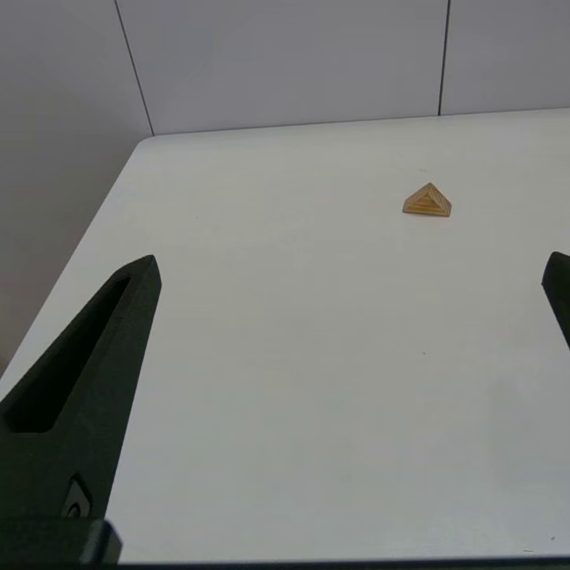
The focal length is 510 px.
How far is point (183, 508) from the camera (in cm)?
30.0
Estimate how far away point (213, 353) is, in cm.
39.3
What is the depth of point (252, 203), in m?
0.560
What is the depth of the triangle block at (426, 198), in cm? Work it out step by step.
True span ≈ 4.1 cm
Edges: (408, 197), (448, 200)
Span in pixels = √((448 - 408)² + (200 - 197)²) = 40 px
Depth = focal length · true span / span in pixels = 510 · 4.1 / 40 = 52.3 cm
